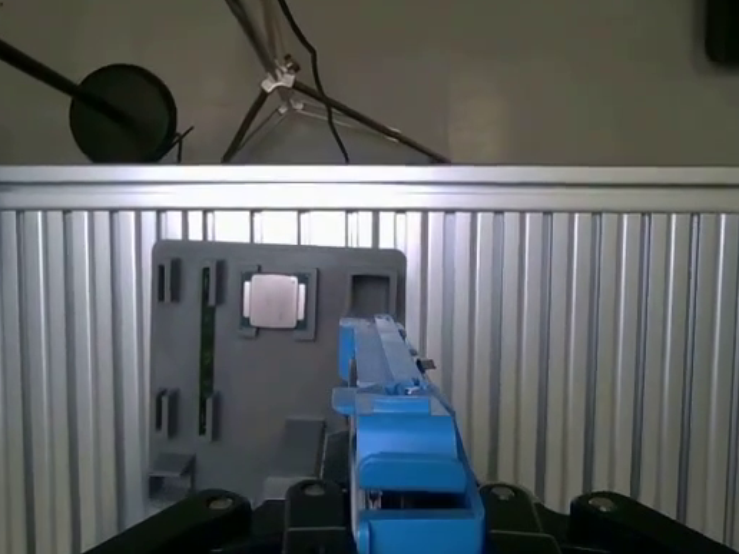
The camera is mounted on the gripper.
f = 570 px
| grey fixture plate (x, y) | x=308, y=397 |
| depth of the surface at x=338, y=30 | 1254 mm |
